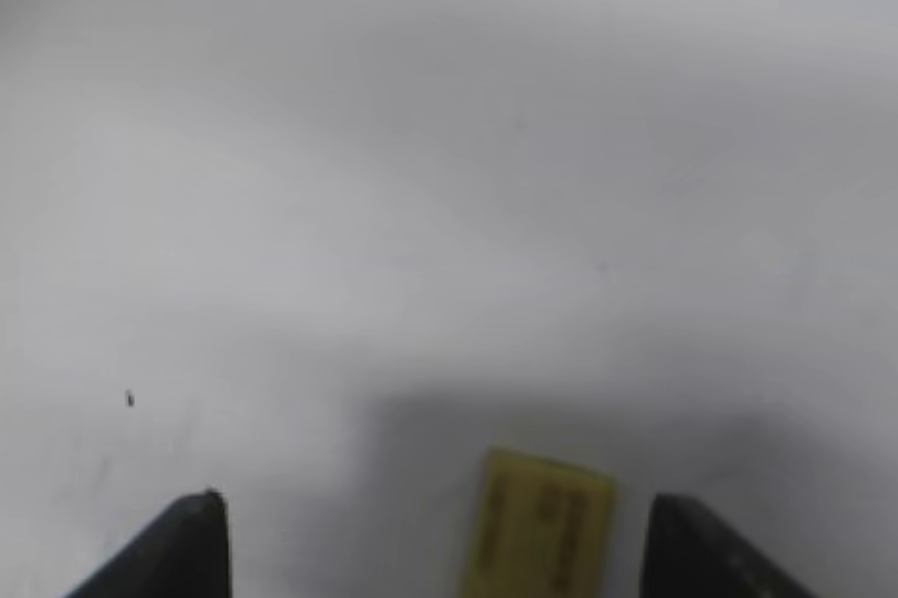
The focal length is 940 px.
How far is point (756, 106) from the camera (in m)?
0.161
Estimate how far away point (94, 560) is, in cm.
17.2
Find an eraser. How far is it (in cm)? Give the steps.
Position in the image: (536, 562)
Opposite edges: (468, 550), (599, 577)
Span in the image = √((599 − 468)² + (577 − 550)²) = 134 px
Physical span ≈ 2.2 cm
Distance from the camera = focal length × physical span / span in the image = 940 × 2.2 / 134 = 15.4 cm
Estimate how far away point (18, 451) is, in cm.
17.5
